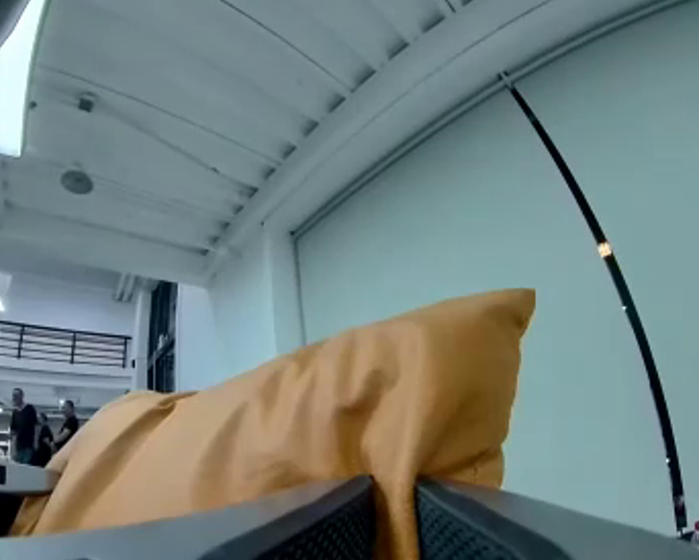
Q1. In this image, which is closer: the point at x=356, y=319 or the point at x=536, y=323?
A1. The point at x=536, y=323, I think.

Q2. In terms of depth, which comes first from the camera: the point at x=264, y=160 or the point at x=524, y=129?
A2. The point at x=524, y=129.

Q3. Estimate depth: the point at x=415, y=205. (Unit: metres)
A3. I'd estimate 1.58 m.

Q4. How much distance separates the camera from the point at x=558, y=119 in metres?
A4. About 1.09 m from the camera.

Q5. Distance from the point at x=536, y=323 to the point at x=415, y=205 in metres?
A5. The distance is about 0.87 m.

